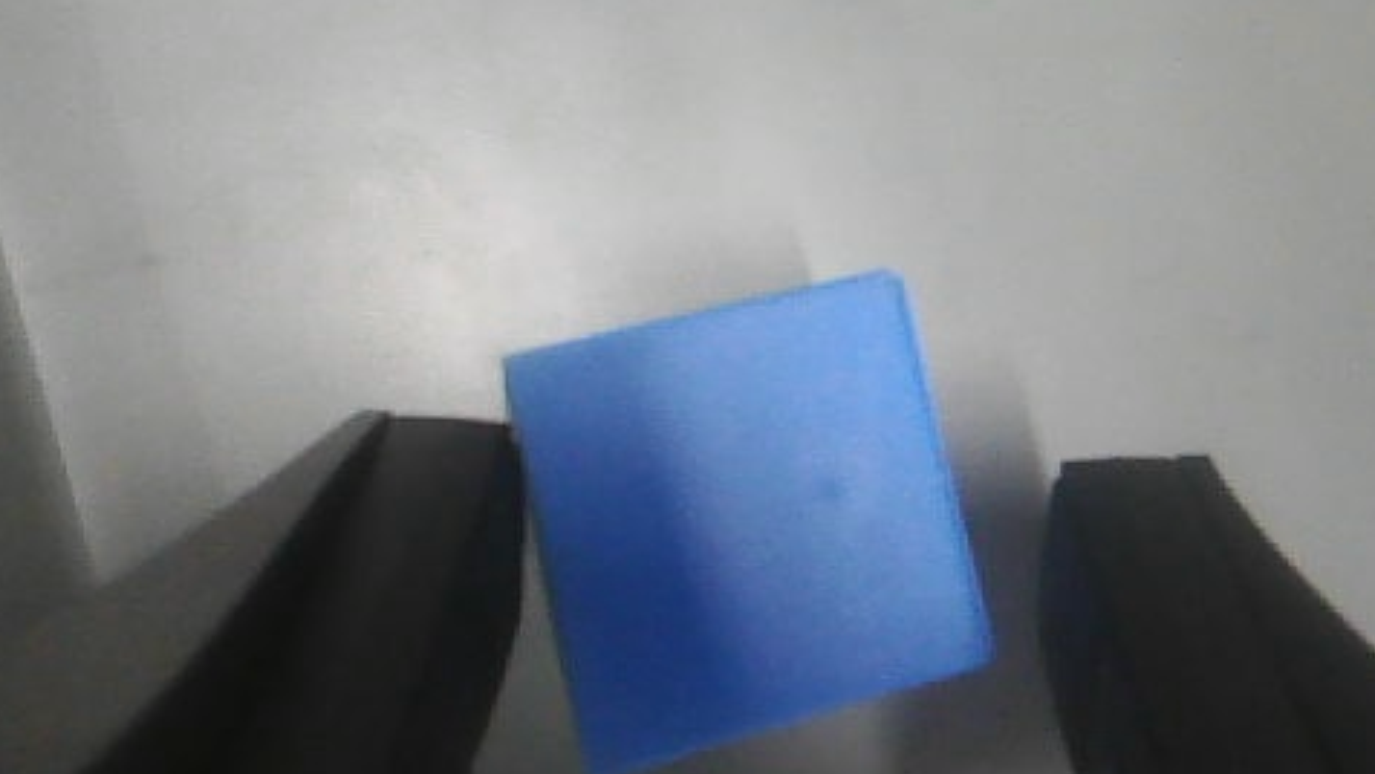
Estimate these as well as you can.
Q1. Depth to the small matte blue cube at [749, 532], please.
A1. 123 mm

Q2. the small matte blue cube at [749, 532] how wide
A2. 36 mm

